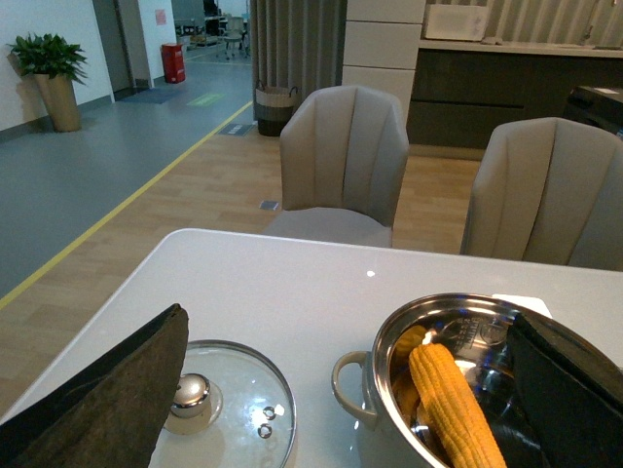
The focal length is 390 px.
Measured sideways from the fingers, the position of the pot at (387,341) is 2.7 inches to the right.
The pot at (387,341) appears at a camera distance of 15.4 inches.
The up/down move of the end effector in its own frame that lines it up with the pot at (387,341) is 8.4 inches down.
